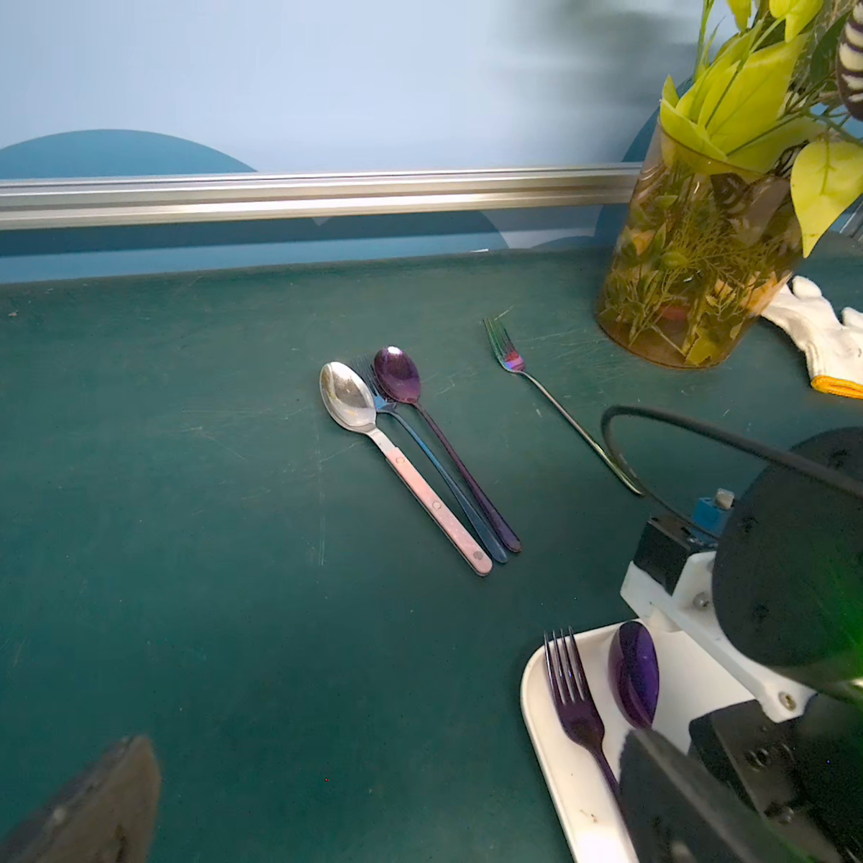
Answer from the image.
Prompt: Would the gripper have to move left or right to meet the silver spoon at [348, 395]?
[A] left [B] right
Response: [A]

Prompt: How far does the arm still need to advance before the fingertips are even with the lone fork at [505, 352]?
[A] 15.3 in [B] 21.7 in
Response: [A]

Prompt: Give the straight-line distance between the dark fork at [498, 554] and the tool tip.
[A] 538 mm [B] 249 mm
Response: [B]

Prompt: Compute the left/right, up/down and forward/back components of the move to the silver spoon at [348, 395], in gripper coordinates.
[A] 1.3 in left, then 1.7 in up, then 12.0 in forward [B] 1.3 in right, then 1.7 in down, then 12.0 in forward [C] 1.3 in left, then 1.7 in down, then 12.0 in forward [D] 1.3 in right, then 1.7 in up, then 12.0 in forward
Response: [C]

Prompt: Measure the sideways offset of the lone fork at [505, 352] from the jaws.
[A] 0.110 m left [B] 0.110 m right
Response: [B]

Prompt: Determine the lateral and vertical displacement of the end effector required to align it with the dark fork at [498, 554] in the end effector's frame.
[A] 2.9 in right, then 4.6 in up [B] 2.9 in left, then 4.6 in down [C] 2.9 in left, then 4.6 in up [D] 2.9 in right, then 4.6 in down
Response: [D]

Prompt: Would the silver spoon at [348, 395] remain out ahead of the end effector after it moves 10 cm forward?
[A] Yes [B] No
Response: [A]

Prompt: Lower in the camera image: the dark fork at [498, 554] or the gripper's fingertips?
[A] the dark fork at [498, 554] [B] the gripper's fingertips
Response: [B]

